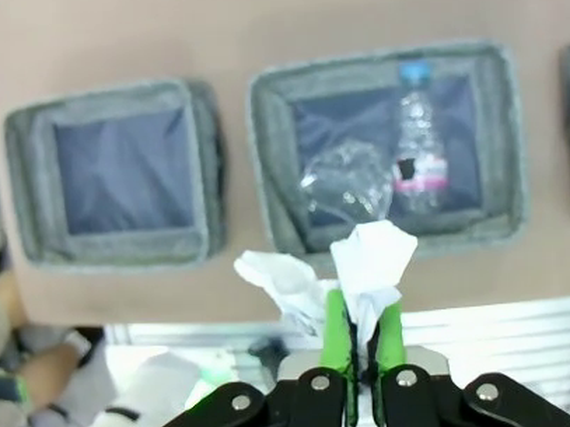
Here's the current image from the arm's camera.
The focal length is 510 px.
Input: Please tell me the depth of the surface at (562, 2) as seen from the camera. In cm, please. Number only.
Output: 51.6
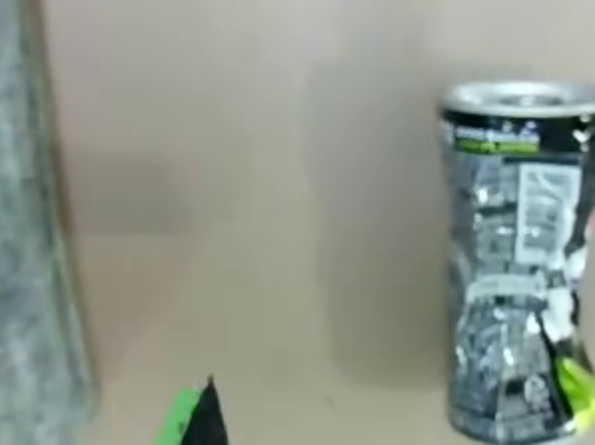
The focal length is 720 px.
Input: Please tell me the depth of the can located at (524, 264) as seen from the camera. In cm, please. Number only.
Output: 19.7
